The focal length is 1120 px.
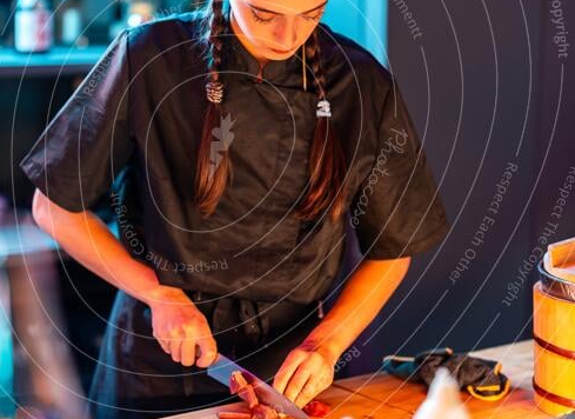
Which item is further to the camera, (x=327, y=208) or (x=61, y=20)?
(x=61, y=20)

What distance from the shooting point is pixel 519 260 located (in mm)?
2051

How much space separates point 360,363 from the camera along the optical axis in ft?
6.18

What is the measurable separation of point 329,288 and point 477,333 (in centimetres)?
72

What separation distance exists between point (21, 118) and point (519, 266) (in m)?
0.94

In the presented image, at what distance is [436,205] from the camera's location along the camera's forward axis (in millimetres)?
1330

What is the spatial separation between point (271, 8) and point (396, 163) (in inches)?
9.7

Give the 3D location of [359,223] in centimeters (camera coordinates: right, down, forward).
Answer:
(8, 2, 133)

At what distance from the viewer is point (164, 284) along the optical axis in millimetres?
1309

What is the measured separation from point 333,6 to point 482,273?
556 millimetres

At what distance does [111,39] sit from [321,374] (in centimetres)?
103

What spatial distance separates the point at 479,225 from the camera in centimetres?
200

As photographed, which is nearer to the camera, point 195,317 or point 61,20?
point 195,317

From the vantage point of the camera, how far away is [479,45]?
191cm

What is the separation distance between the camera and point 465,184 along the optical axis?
195cm

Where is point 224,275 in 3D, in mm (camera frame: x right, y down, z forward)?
(-73, 77, 1297)

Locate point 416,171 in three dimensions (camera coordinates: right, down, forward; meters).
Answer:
(0.15, -0.04, 1.31)

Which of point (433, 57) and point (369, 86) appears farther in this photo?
point (433, 57)

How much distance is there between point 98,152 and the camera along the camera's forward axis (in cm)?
127

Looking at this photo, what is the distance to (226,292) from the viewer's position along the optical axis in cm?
131

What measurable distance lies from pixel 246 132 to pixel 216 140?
4 cm
